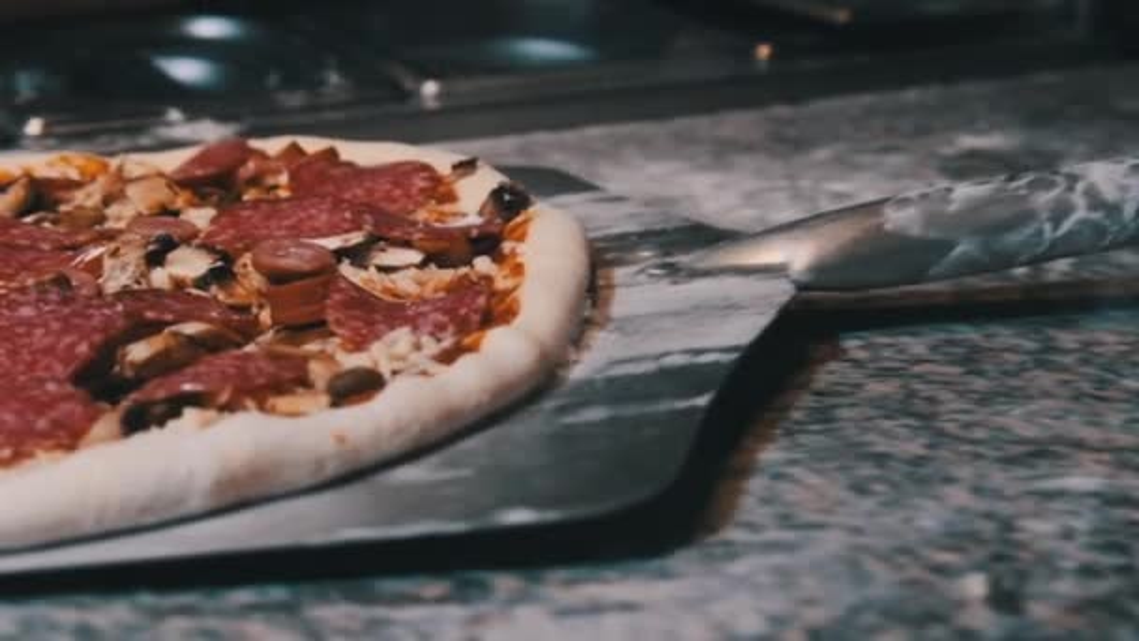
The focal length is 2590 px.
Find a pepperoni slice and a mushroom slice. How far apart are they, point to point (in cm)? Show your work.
Pepperoni slice: at (227, 381), depth ≈ 84.6 cm
Mushroom slice: at (171, 349), depth ≈ 87.7 cm
Difference across the image ≈ 2.5 cm
Depth difference = 87.7 - 84.6 = 3.1 cm
Total distance = √(difference across the image² + depth difference²) = √(2.5² + 3.1²) = 4.0 cm
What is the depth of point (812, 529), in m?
0.824
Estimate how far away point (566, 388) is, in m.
0.884
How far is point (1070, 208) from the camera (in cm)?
96.2
